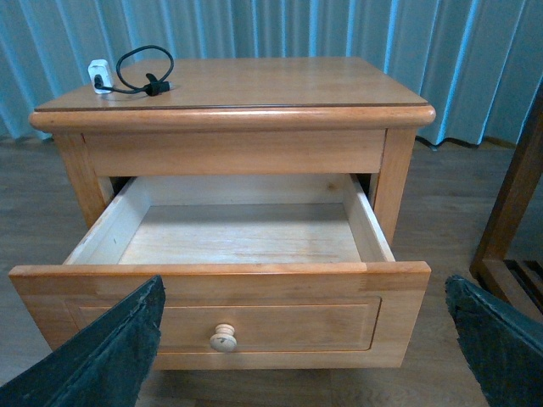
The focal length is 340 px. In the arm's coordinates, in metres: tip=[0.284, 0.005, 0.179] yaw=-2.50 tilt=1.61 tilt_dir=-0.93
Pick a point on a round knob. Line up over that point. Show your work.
Round knob: at (223, 341)
Spot straight below the gripper: below the picture
Error right in the picture ≈ -0.059 m
Error up in the picture ≈ 0.135 m
Picture right, in the arm's axes = (cos(yaw), sin(yaw)) = (cos(-2.50), sin(-2.50)) = (-0.801, -0.598)
Picture up, in the arm's axes = (-sin(yaw), cos(yaw)) = (0.598, -0.801)
Move = error right × picture right + error up × picture up = -0.059 × (-0.801, -0.598) + 0.135 × (0.598, -0.801) = (0.128, -0.073) m
New position = tip + move = (0.284, 0.005) + (0.128, -0.073) = (0.412, -0.068) m
Length of the move = √(0.128² + (-0.073)²) = 0.147 m
Lined up already (within 0.02 m)? 0.147 ≥ 0.02, so no
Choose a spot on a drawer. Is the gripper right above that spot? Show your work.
Drawer: at (325, 277)
Spot straight below the gripper: below the picture
Error right in the picture ≈ 0.033 m
Error up in the picture ≈ 0.151 m
Picture right, in the arm's axes = (cos(yaw), sin(yaw)) = (cos(-2.50), sin(-2.50)) = (-0.801, -0.598)
Picture up, in the arm's axes = (-sin(yaw), cos(yaw)) = (0.598, -0.801)
Move = error right × picture right + error up × picture up = 0.033 × (-0.801, -0.598) + 0.151 × (0.598, -0.801) = (0.064, -0.141) m
New position = tip + move = (0.284, 0.005) + (0.064, -0.141) = (0.348, -0.136) m
Length of the move = √(0.064² + (-0.141)²) = 0.155 m
Lined up (within 0.02 m)? 0.155 ≥ 0.02, so no
